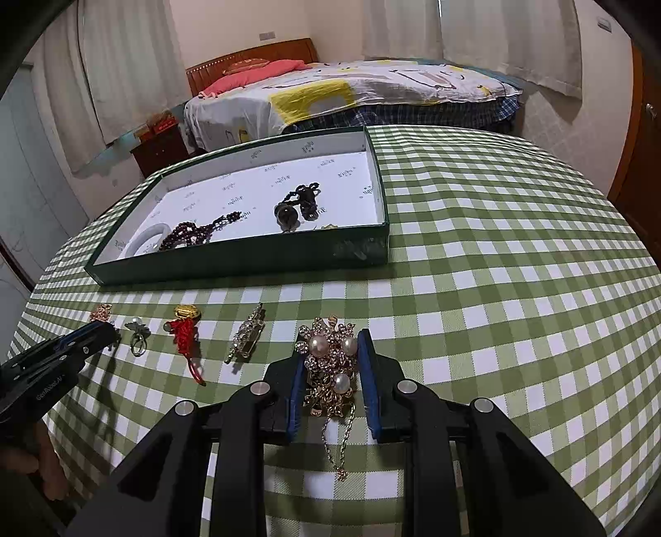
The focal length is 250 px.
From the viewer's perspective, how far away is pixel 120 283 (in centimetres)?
20.4

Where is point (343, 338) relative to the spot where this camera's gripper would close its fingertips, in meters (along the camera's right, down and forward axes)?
(0.003, -0.007, -0.010)

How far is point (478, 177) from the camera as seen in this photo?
0.24 meters

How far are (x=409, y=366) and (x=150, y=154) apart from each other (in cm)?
235.1

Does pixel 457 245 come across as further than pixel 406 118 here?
No

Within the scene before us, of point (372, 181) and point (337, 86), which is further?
point (337, 86)

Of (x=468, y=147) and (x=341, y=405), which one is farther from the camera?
(x=468, y=147)

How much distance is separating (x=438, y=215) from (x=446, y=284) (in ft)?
0.24

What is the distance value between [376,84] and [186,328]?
0.71 meters

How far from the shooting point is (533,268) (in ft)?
0.48

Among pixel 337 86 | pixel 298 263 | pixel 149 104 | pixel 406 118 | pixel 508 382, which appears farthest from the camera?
pixel 149 104

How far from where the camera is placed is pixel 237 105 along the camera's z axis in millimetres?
590

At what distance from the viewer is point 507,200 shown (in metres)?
0.20

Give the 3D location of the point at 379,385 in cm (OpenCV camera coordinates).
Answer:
(1.6, 3.8, 8.1)

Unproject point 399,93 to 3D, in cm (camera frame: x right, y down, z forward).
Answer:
(19.3, -53.8, 58.4)

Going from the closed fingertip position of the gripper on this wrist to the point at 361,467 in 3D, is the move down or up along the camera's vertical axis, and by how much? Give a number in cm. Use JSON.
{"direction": "down", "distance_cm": 5.2}

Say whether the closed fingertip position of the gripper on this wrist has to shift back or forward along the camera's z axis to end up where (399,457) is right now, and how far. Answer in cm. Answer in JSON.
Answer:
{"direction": "back", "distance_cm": 3.6}

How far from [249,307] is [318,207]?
112 mm

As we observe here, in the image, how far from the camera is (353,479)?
0.09m

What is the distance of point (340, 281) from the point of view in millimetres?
167

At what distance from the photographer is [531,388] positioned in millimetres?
97

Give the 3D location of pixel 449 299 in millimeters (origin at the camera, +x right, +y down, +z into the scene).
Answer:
(71, 14, 145)

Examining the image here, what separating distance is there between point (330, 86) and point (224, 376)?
63.2 centimetres

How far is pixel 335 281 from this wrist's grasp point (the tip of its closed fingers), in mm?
51

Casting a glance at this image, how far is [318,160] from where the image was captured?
29.7cm

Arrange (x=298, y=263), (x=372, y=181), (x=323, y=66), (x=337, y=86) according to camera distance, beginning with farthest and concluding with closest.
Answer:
(x=323, y=66)
(x=337, y=86)
(x=372, y=181)
(x=298, y=263)

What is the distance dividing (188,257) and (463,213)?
0.23 metres
